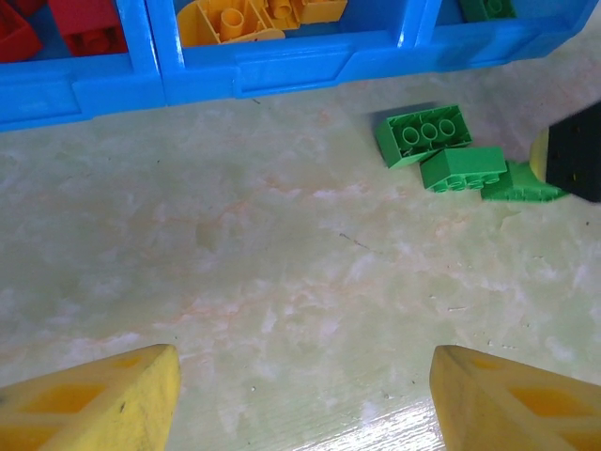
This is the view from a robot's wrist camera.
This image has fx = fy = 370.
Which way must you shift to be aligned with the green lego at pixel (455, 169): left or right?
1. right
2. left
1
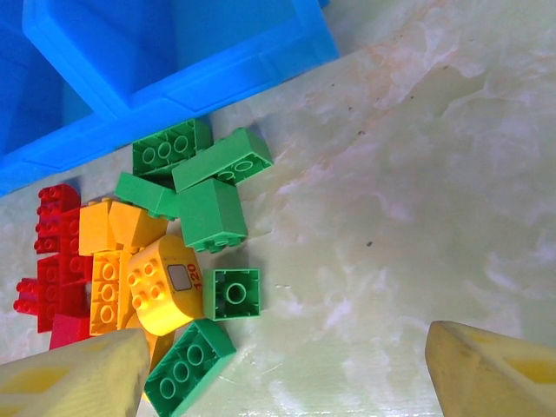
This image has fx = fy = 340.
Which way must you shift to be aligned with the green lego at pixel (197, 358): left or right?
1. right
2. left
2
